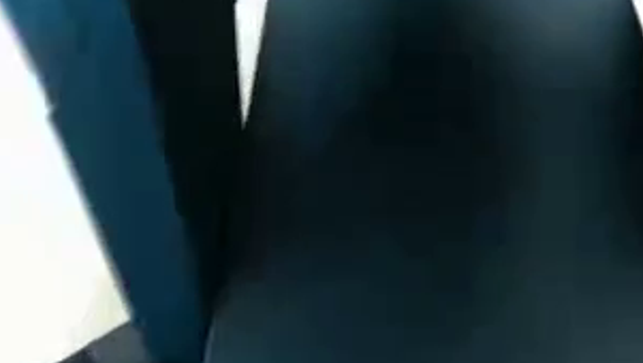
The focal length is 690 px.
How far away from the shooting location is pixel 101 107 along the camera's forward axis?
0.062m

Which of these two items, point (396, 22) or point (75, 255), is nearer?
point (396, 22)

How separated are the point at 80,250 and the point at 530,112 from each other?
151 millimetres

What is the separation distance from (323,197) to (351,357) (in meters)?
0.019

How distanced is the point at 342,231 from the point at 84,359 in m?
0.030

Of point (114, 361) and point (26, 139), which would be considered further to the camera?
point (26, 139)

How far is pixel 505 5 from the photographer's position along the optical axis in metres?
0.091

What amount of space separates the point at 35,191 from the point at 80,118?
0.523 ft

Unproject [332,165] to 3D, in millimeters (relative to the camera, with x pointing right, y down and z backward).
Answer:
(1, -2, -79)

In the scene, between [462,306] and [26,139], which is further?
[26,139]

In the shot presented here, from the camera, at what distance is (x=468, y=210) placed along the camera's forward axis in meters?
0.075

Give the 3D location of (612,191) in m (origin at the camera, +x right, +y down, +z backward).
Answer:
(0.032, 0.001, -0.073)

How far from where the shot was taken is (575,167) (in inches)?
2.99

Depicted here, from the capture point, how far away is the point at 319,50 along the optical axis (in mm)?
89

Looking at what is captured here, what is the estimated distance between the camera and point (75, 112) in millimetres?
63

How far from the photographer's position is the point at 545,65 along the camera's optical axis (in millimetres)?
85

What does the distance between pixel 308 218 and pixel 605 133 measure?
1.41 inches

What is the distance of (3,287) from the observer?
19.3 centimetres

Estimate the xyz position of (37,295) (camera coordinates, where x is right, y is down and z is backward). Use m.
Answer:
(-0.075, 0.030, -0.191)

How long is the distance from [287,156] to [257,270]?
1.5 cm

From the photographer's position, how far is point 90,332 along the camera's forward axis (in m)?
0.184
